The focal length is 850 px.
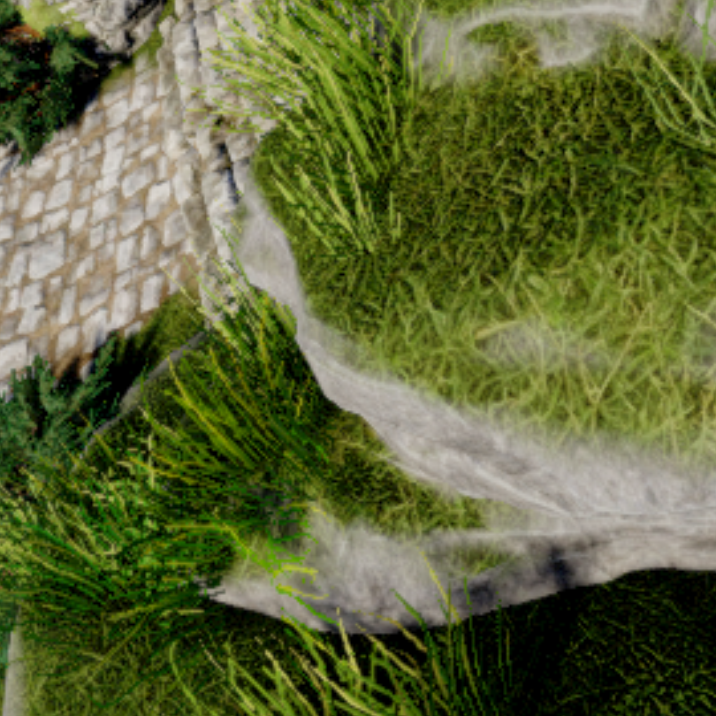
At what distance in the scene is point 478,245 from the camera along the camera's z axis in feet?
8.62

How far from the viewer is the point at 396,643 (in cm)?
369

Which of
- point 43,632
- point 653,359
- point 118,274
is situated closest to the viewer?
point 653,359

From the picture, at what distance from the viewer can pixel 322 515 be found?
3503 mm

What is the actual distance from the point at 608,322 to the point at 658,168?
492 millimetres

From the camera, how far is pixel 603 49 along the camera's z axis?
280 centimetres

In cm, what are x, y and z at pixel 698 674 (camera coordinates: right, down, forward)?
(111, 98, 304)

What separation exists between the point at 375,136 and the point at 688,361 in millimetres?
1670

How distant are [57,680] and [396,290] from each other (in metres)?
2.51

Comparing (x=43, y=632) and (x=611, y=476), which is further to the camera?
(x=43, y=632)

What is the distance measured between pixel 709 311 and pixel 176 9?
27.0 ft

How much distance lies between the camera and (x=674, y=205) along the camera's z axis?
91.8 inches

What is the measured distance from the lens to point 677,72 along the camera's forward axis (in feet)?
8.74

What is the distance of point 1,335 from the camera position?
8139 mm

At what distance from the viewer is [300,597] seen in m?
3.73

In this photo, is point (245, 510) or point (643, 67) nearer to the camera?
point (643, 67)

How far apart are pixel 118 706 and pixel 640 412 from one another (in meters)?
2.61

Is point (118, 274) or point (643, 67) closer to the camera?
point (643, 67)

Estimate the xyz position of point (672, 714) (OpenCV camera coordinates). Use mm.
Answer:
(996, 1074, 2980)

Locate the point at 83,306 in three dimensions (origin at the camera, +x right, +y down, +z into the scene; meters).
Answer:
(-2.50, -0.54, 7.83)

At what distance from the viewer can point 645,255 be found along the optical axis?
2.28 m

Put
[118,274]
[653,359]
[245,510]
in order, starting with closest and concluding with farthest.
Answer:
1. [653,359]
2. [245,510]
3. [118,274]

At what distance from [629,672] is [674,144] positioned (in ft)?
5.93
